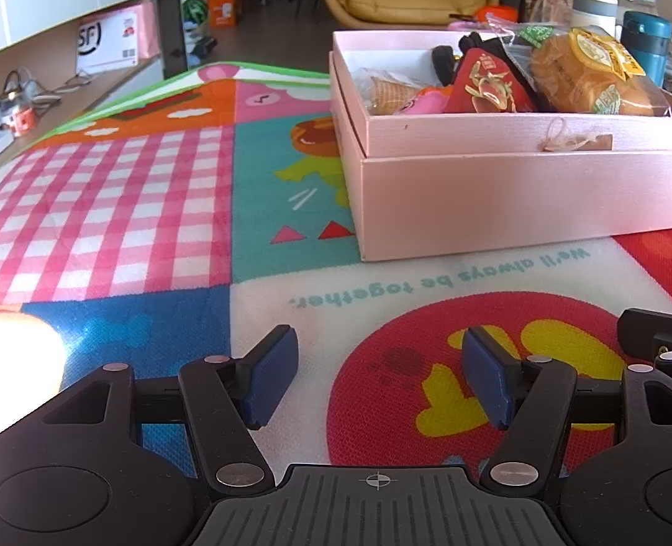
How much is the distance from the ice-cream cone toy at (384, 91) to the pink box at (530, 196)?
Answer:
13 centimeters
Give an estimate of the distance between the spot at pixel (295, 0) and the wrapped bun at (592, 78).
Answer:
417 centimeters
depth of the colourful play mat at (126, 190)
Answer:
27 centimeters
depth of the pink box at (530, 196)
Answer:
20 centimeters
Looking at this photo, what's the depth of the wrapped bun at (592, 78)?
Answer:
19 centimeters
